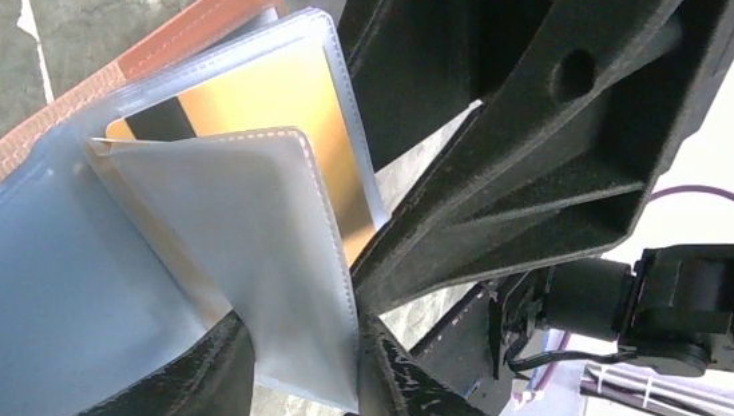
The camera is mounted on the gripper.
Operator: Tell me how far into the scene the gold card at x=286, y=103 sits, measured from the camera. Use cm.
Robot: around 14.4 centimeters
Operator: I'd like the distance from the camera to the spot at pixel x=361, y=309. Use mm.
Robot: around 142 millimeters
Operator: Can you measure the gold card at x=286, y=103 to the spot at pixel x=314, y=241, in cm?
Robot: around 4.4 centimeters
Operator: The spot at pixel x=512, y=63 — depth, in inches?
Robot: around 6.7 inches
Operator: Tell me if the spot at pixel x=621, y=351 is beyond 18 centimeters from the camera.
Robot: yes
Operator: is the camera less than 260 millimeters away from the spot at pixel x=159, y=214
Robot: yes
